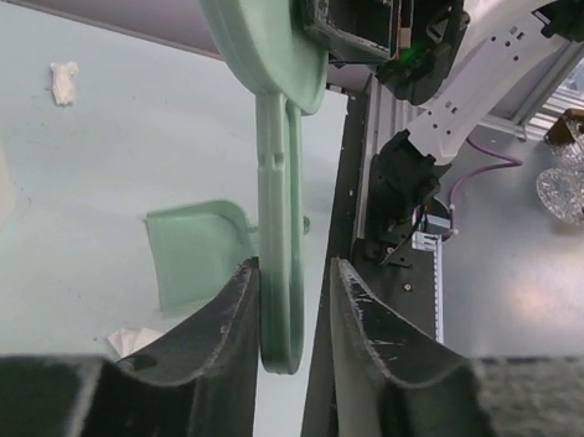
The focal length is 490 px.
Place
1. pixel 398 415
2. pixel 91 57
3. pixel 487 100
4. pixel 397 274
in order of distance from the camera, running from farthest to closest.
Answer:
pixel 91 57 > pixel 397 274 > pixel 487 100 > pixel 398 415

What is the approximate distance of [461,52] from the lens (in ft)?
1.290

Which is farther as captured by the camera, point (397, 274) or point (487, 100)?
point (397, 274)

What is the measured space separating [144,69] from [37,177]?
0.861 feet

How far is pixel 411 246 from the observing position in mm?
706

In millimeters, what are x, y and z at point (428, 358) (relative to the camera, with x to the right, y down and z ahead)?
(23, 24, 82)

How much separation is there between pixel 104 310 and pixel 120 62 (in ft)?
1.430

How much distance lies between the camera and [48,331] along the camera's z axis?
1.781 ft

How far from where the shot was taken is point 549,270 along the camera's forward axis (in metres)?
0.736

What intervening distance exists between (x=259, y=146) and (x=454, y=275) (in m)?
0.620

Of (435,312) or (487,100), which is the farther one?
(435,312)

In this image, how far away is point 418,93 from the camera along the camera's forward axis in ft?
1.210

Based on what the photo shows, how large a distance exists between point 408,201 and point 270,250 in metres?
0.556

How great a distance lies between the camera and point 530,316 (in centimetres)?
68.2

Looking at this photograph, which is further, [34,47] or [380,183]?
[34,47]

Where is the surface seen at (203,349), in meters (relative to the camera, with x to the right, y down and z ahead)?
(-0.015, 0.022, 0.083)

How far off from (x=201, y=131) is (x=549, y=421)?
74.9 centimetres

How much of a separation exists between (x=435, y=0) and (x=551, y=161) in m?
0.677

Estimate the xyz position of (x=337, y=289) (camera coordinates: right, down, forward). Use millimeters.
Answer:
(12, 18, 124)

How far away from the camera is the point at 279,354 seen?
137mm

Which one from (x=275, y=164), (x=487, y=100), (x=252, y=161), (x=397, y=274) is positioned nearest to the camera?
(x=275, y=164)

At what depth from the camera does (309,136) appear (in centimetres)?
79.5

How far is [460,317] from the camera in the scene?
0.658 metres
